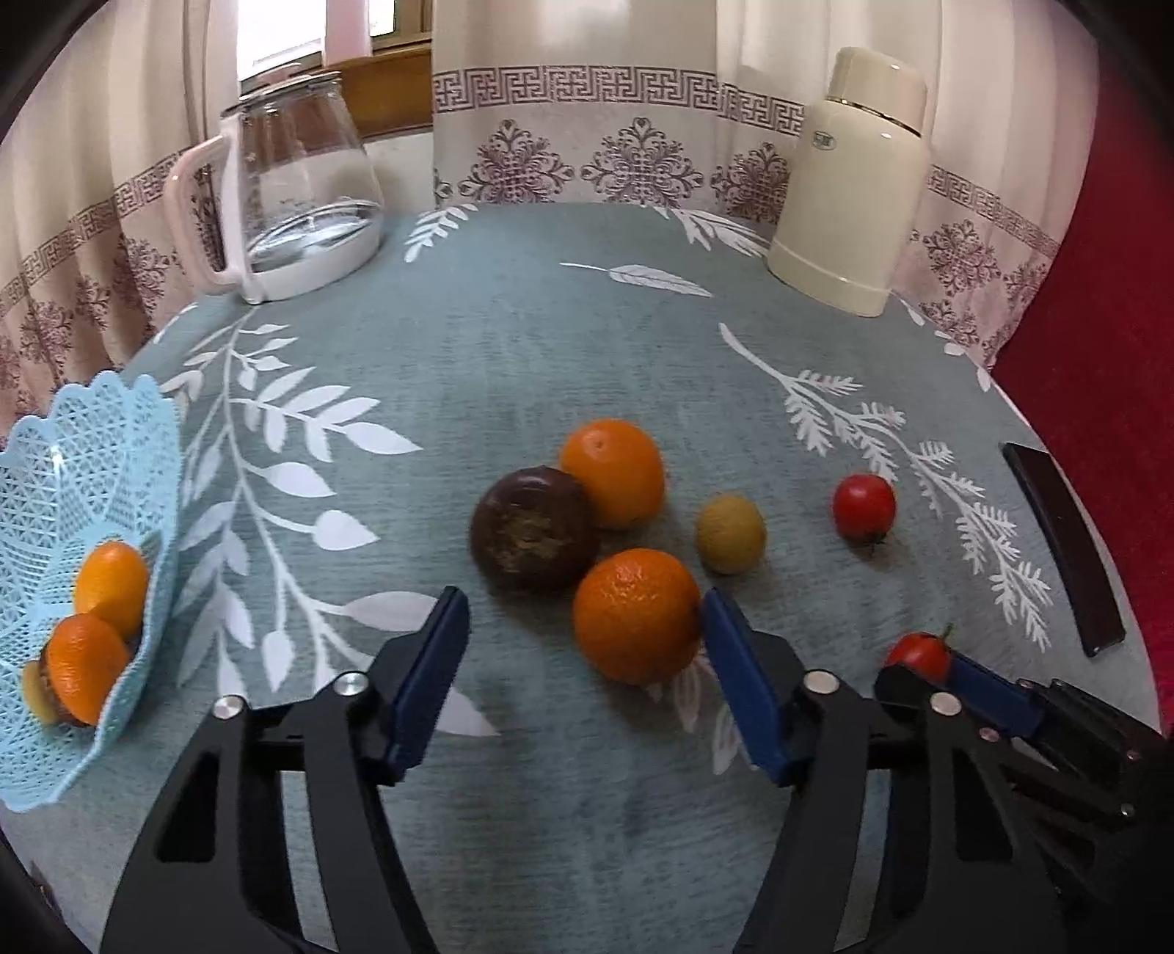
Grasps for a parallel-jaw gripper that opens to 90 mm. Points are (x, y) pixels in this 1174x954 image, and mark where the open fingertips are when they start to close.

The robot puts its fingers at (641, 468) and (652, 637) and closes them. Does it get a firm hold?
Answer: No

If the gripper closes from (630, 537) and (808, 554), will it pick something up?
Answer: Yes

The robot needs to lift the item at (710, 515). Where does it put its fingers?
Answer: [[668, 513], [781, 578]]

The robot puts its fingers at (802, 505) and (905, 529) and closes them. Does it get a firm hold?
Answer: Yes

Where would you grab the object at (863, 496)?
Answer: [[813, 478], [900, 557]]

